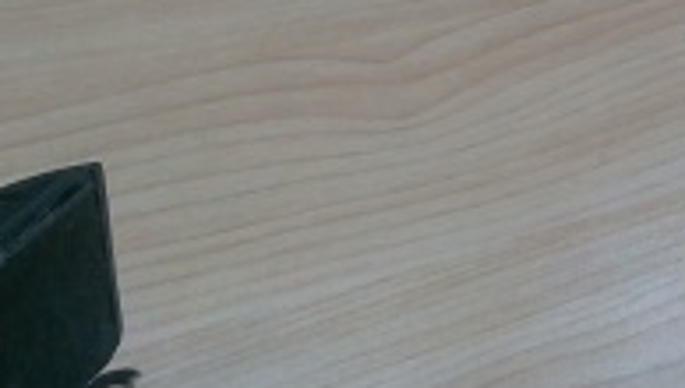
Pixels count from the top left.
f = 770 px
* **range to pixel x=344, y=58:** 218 millimetres.
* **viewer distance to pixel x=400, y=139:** 190 millimetres.
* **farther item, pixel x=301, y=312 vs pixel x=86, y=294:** Pixel x=301, y=312.
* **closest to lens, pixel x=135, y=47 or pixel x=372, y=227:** Pixel x=372, y=227.
